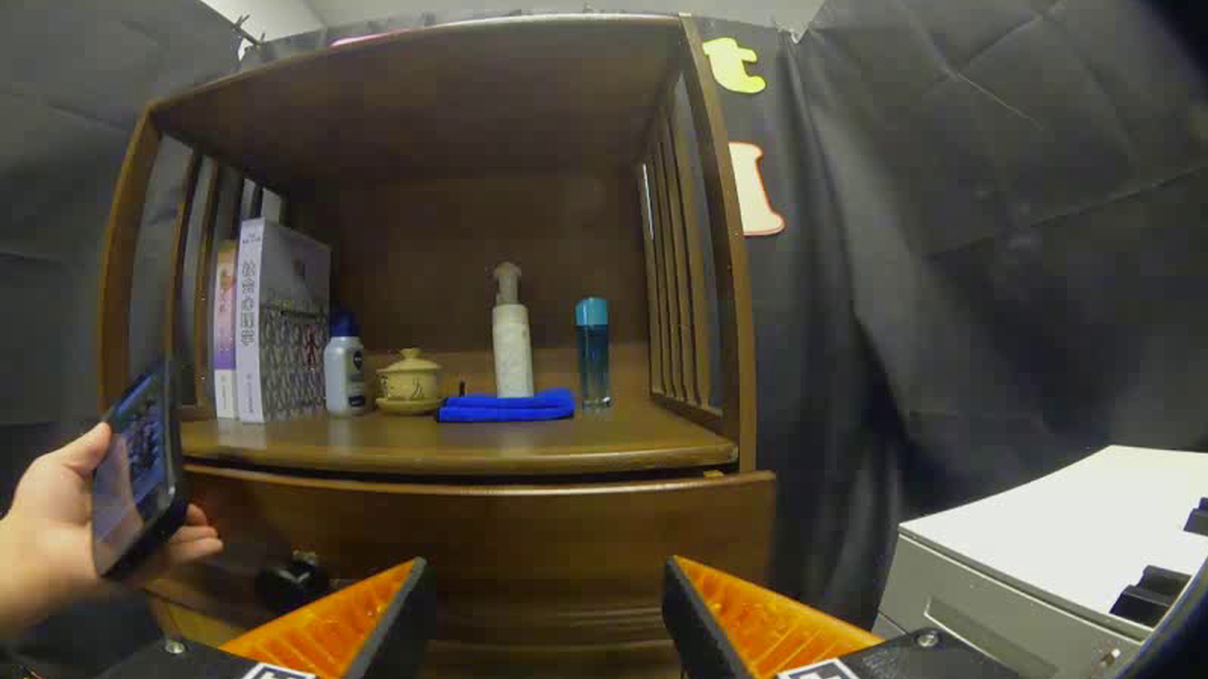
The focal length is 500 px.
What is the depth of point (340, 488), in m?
0.291
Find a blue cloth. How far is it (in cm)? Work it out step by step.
Position in the image: (506, 405)
Edges: (436, 411), (574, 403)
Size in the image = √((574 − 436)² + (411 − 403)²) = 138 px
True size ≈ 14.6 cm
Distance = focal length × true size ÷ size in the image = 500 × 14.6 ÷ 138 = 52.9 cm
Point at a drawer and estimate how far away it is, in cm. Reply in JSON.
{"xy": [488, 535], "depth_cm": 28.6}
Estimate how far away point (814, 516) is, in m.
1.005
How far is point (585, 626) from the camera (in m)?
0.281
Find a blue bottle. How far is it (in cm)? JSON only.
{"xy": [593, 352], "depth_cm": 61.7}
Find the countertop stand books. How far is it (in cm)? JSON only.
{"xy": [273, 322], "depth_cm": 49.9}
